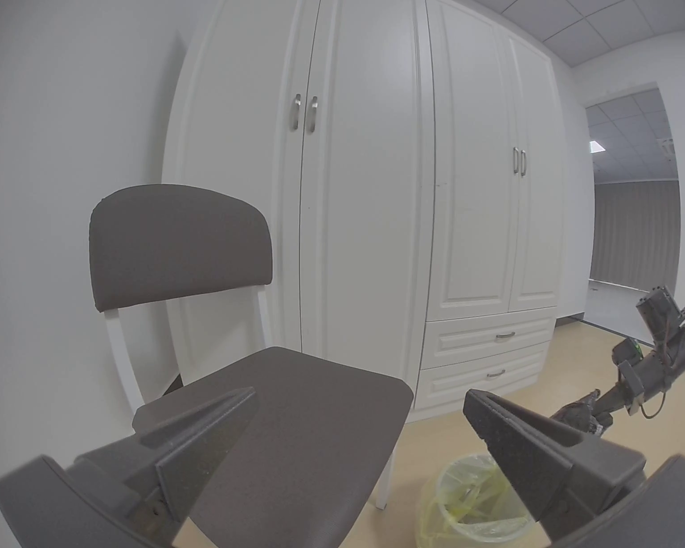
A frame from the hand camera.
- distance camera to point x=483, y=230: 71 centimetres
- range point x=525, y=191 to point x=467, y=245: 38 centimetres
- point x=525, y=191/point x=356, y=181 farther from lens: point x=525, y=191
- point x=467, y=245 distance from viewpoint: 71 centimetres
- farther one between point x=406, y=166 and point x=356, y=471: point x=406, y=166
